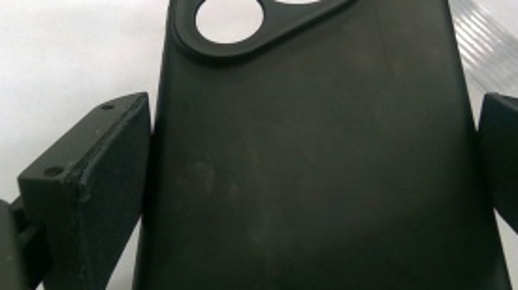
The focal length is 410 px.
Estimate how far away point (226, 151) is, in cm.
8.9
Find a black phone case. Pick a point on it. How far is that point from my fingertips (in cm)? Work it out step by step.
Where the fingertips would meet: at (307, 118), depth ≈ 11.2 cm
Black phone case: at (319, 234), depth ≈ 8.2 cm
Ahead = object depth - fingertip depth = 8.2 - 11.2 = -3.0 cm
Right of the fingertips ≈ 0.0 cm
Down from the fingertips ≈ 2.3 cm
Straight-line distance = sqrt(ahead^2 + right^2 + down^2) = sqrt((-3.0)^2 + 0.0^2 + 2.3^2) = 3.8 cm
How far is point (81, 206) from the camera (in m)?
0.06
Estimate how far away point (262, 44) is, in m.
0.10
